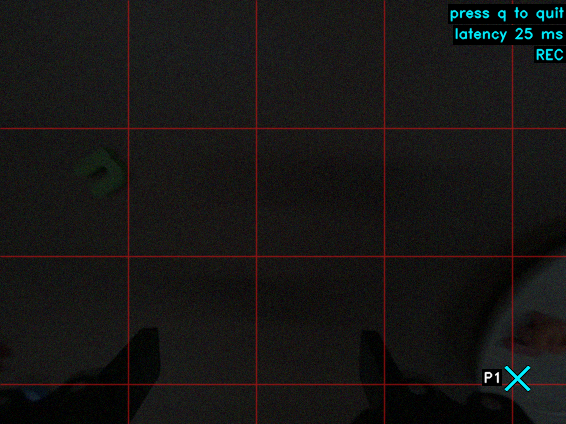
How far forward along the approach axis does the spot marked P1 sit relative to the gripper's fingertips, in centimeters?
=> 9.0
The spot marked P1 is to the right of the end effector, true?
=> yes
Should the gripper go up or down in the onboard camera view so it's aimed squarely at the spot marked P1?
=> down
